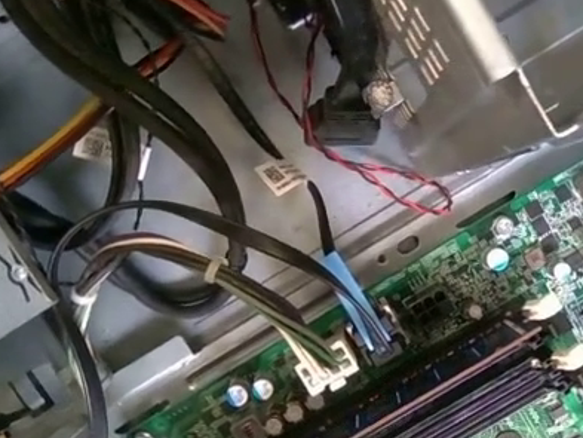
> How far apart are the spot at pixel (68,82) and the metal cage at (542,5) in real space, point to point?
7.1 in
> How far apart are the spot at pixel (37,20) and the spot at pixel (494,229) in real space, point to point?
6.0 in
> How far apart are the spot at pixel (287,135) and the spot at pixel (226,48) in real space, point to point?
1.5 in
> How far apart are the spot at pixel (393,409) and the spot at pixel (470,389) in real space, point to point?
1.6 in
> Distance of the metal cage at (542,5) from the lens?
8.7 in
